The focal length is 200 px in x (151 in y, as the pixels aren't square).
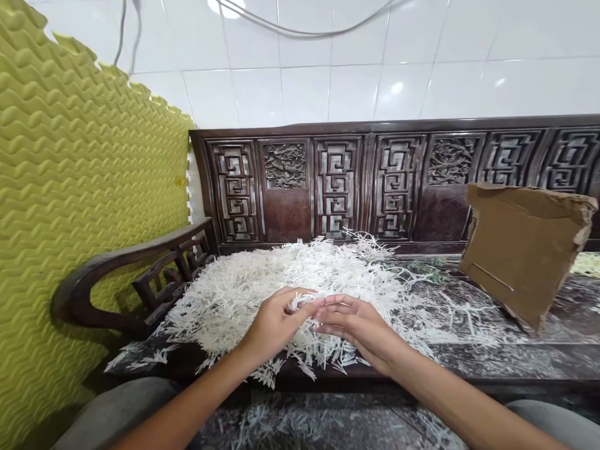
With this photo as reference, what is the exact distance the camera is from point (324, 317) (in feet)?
0.907

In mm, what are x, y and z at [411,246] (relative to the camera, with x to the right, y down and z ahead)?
(454, 119, 809)

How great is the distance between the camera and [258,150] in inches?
27.01

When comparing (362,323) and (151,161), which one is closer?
(362,323)

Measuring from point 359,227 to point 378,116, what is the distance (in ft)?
6.041

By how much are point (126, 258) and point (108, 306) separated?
0.209 metres

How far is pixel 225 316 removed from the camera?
0.455 metres

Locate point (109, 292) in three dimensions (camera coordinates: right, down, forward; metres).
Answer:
(-0.453, 0.212, 0.449)

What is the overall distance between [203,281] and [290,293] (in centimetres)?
45.1

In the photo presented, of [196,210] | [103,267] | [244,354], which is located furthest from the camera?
[196,210]

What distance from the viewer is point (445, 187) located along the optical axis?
2.428ft

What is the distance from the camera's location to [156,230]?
0.617 m

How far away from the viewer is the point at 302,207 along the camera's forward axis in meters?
0.744

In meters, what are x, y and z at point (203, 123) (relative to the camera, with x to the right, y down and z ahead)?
(-0.335, -0.465, 0.675)

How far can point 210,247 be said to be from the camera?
2.630ft

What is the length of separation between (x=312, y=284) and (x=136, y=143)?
61.0cm

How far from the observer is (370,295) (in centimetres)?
49.5

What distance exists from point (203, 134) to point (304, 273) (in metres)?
0.695

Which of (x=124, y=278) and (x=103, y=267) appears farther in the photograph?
(x=124, y=278)

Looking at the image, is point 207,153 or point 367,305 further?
point 207,153

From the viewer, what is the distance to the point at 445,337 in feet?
1.402

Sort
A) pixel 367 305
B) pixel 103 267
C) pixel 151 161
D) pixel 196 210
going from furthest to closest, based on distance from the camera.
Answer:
pixel 196 210 > pixel 151 161 > pixel 103 267 > pixel 367 305

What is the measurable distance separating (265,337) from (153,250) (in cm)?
40.6
